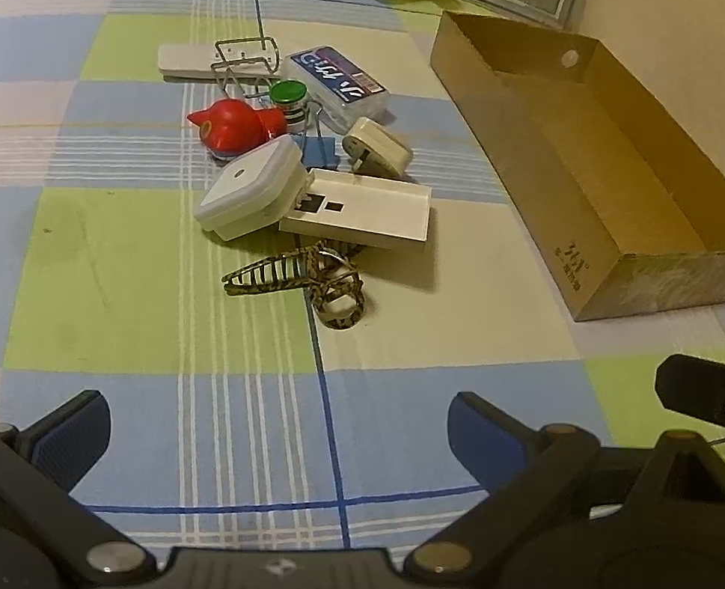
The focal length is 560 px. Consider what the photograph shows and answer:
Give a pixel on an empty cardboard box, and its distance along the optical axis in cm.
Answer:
[607, 277], 33.2 cm

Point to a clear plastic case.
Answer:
(339,80)

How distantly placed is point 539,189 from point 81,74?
1.312ft

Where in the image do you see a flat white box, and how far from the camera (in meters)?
[360, 218], 0.356 meters

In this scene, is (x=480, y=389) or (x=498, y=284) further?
(x=498, y=284)

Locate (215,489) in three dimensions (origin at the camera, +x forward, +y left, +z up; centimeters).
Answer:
(24.6, 6.7, -9.3)

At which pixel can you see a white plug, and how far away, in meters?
[378,147], 0.380 meters

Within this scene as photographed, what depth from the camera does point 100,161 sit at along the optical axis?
36.4 centimetres

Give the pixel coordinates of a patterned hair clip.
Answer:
(296,277)

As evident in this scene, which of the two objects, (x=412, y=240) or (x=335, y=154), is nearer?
(x=412, y=240)

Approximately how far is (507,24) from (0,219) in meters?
0.514

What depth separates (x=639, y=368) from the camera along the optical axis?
1.158 ft

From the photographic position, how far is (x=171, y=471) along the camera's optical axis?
246 mm

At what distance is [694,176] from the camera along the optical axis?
18.33 inches

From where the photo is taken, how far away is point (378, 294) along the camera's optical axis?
345 mm

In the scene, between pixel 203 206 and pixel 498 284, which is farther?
pixel 498 284

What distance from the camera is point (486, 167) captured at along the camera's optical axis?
45.8cm

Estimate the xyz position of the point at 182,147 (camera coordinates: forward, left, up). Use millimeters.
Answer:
(394, 134, 111)

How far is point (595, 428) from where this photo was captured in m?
0.315

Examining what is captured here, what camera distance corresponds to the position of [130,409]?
25.9cm

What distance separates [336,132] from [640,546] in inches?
16.55

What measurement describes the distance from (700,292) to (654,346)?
0.071m

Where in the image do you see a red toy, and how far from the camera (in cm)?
(234, 125), 36.8 cm
